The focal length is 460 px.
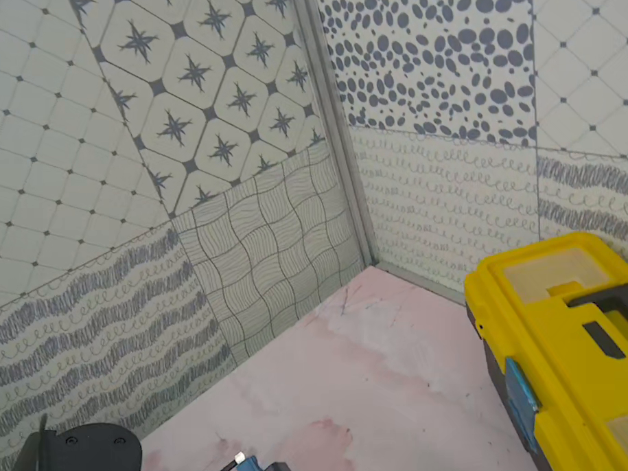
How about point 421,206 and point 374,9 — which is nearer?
point 374,9

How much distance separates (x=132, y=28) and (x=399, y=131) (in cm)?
40.2

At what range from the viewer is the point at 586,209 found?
1.738 ft

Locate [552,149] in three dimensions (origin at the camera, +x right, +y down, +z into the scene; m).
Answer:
(0.292, -0.098, 0.536)

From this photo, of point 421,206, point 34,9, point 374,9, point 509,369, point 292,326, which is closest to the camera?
point 509,369

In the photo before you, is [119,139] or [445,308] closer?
[119,139]

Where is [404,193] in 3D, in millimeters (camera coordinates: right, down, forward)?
(166, -69, 810)

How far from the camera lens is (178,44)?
0.701 m

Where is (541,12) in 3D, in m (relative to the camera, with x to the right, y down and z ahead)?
(0.248, -0.224, 0.483)

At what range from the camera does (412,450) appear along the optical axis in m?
0.563

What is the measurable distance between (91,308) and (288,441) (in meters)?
0.336

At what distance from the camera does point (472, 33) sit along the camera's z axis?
56.2 cm

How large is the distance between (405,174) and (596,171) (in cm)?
32.7

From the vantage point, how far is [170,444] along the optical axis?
0.704 metres

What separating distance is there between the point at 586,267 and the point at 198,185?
565 mm

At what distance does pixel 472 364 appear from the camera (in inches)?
25.29

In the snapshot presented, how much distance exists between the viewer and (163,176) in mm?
725

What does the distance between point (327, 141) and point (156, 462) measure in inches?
22.55

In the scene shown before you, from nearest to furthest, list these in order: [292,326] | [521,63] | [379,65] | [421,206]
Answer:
1. [521,63]
2. [379,65]
3. [421,206]
4. [292,326]

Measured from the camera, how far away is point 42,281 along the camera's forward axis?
2.172ft

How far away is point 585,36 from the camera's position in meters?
0.455

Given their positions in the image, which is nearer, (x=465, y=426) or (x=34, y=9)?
(x=465, y=426)

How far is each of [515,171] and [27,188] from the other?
0.629 metres
